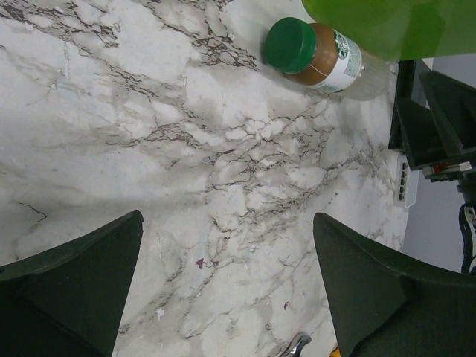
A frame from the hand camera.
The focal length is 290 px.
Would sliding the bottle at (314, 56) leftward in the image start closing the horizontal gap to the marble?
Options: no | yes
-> yes
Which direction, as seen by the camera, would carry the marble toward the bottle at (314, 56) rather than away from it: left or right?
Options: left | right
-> right
